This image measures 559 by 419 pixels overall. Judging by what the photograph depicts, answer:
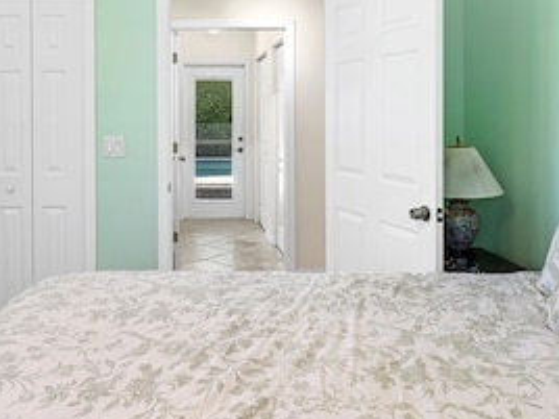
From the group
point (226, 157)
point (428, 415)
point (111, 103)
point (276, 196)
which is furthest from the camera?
point (226, 157)

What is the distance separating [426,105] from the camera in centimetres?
240

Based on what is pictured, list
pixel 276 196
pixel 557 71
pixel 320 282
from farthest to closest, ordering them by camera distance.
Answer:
pixel 276 196, pixel 557 71, pixel 320 282

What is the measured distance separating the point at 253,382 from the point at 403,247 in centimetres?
147

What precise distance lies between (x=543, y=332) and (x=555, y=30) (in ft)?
4.67

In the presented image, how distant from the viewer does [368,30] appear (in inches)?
107

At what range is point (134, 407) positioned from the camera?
3.73 ft

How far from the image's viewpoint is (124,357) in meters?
1.36

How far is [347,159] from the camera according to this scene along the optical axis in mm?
2984

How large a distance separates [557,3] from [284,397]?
2.05 m

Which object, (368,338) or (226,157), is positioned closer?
(368,338)

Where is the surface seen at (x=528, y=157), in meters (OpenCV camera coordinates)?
(1.07, -0.25, 2.76)

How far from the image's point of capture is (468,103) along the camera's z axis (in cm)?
317

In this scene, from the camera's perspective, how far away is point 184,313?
5.49 feet

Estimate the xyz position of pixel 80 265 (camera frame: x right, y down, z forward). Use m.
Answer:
(-1.08, 0.30, 3.08)

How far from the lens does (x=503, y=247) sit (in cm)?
301

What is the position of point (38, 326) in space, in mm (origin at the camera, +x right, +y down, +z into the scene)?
(-640, 303, 1514)

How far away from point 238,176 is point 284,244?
3.04 meters

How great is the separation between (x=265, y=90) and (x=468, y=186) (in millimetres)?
4056

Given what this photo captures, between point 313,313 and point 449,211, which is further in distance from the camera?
point 449,211

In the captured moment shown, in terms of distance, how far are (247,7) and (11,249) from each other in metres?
2.69

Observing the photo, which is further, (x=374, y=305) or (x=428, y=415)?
(x=374, y=305)

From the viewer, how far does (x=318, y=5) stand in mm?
4514
